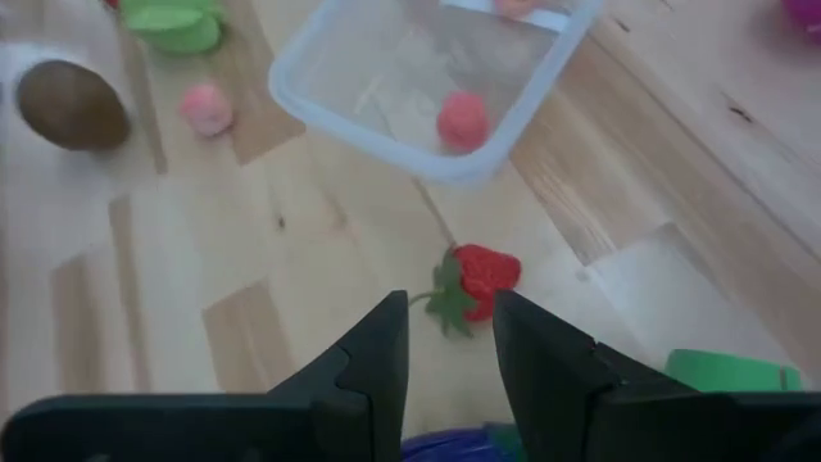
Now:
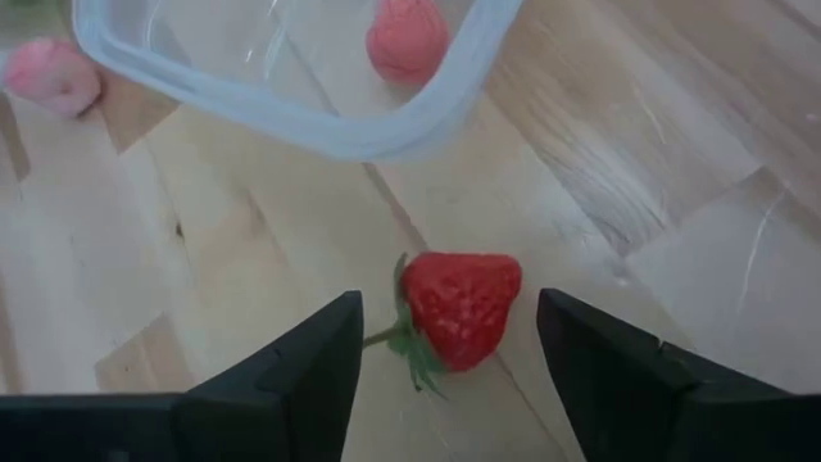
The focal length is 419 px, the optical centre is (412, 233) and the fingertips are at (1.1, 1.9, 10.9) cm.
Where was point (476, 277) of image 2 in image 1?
[494, 260]
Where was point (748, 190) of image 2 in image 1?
[661, 234]
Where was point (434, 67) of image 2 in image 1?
[478, 139]
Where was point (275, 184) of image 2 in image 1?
[357, 198]
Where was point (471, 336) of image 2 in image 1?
[490, 298]
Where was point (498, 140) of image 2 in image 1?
[512, 187]
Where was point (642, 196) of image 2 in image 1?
[599, 231]
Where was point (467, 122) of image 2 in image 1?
[495, 176]
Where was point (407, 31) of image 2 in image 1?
[464, 117]
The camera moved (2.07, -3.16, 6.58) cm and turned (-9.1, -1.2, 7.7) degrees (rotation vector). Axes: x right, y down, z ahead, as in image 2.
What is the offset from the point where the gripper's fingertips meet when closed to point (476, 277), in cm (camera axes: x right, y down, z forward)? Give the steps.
Match in image 1: (494, 260)
Lens distortion: small
With the camera's turn undone = (494, 260) rotated by (9.1, 1.2, -7.7) degrees = (502, 182)
Shift in y = 182 − 277 = -95 px
Pixels from centre = 182 − 233 = -51 px
Depth = (focal length × move down − pixels from centre × move ahead) ÷ shift = (419 × (-3.16) − (-51) × 6.58) ÷ (-95) = (-1324.04 − (-335.58)) ÷ (-95) = -988.46 ÷ (-95) = 10.4 cm
Right of the camera = (x − centre x) × depth ÷ focal length = (476 − 412) × 10.4 ÷ 419 = 1.6 cm
Down from the camera = (y − centre y) × depth ÷ focal length = (277 − 233) × 10.4 ÷ 419 = 1.1 cm
Offset = (right, down, depth) − fingertips = (1.6, 1.1, 10.4) − (1.1, 1.9, 10.9) = (0.5, -0.8, -0.5) cm
If I closed now, would that point be between the fingertips? yes
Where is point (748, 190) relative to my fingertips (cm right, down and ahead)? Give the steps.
Match in image 1: (661, 234)
Lens distortion: small
With the camera's turn undone = (661, 234) rotated by (9.1, 1.2, -7.7) degrees = (671, 131)
Shift in x = 671 − 748 = -77 px
Pixels from centre = 671 − 412 = 259 px
Depth = (focal length × move right − pixels from centre × move ahead) ÷ shift = (419 × 2.07 − 259 × 6.58) ÷ (-77) = (867.33 − 1704.22) ÷ (-77) = -836.89 ÷ (-77) = 10.9 cm
Right of the camera = (x − centre x) × depth ÷ focal length = (748 − 412) × 10.9 ÷ 419 = 8.7 cm
Down from the camera = (y − centre y) × depth ÷ focal length = (190 − 233) × 10.9 ÷ 419 = -1.1 cm
Offset = (right, down, depth) − fingertips = (8.7, -1.1, 10.9) − (1.1, 1.9, 10.9) = (7.6, -3.0, 0.0) cm
If I closed now, would that point be between the fingertips? no
